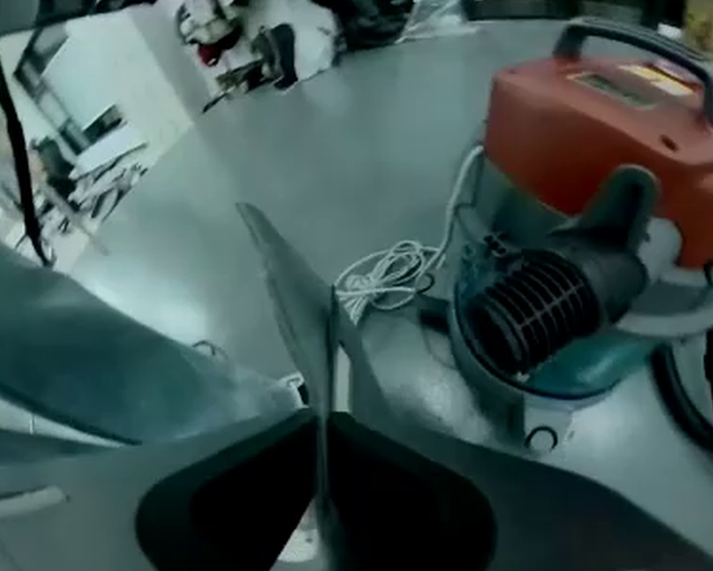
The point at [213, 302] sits seven hundred seventeen millimetres from the camera.
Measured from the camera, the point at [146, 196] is one thousand three hundred nineteen millimetres away.
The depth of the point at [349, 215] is seven hundred seventy-four millimetres.
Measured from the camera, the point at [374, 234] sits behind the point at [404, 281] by ninety-seven millimetres.
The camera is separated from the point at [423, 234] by six hundred sixty-nine millimetres.
